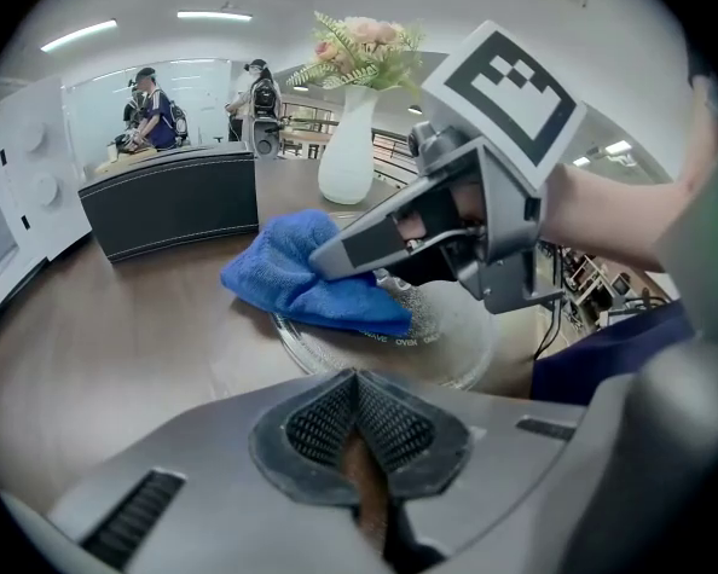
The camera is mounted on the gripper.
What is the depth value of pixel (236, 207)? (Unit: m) 0.171
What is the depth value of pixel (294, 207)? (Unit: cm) 27.6
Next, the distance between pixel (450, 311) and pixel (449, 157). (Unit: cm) 14.8
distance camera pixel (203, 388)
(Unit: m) 0.088
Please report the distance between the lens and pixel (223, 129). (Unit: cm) 221.8
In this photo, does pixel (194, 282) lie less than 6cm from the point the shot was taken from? No.
